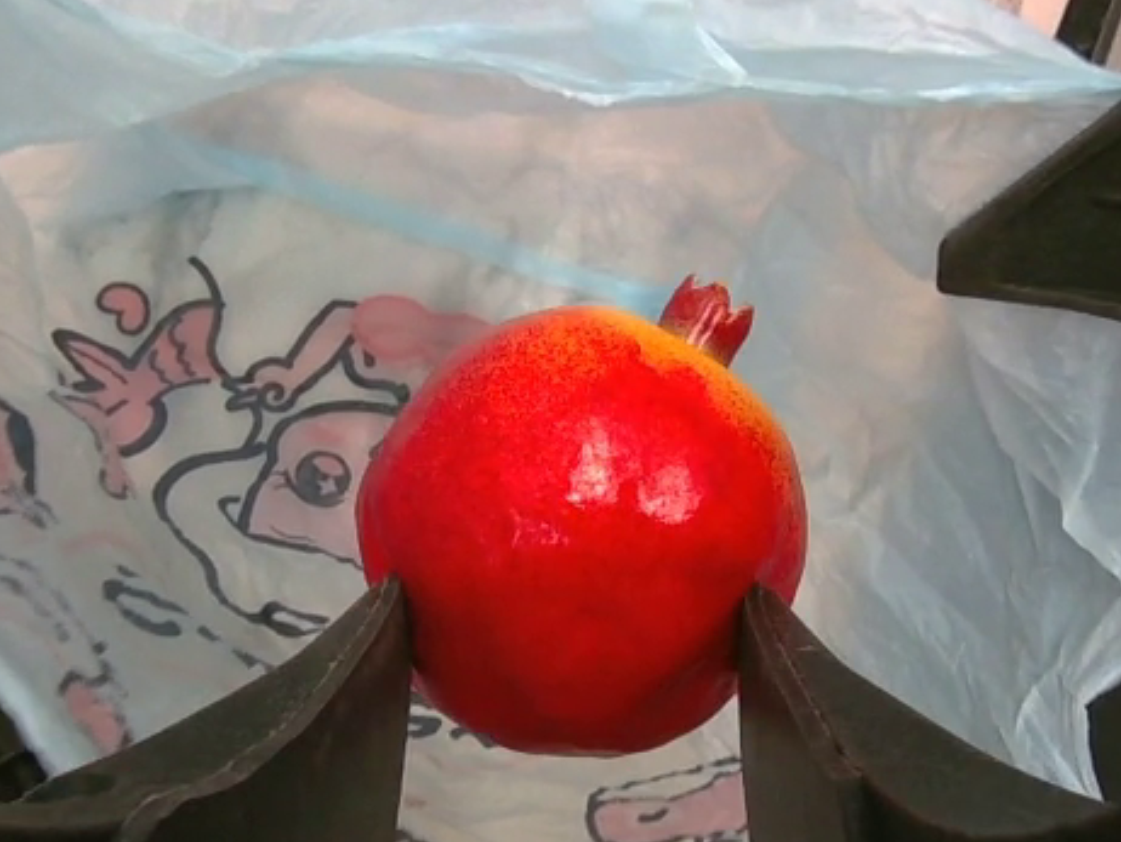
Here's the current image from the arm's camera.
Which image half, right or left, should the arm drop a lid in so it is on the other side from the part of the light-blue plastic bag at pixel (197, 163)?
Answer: right
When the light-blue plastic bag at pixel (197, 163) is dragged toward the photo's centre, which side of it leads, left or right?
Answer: right
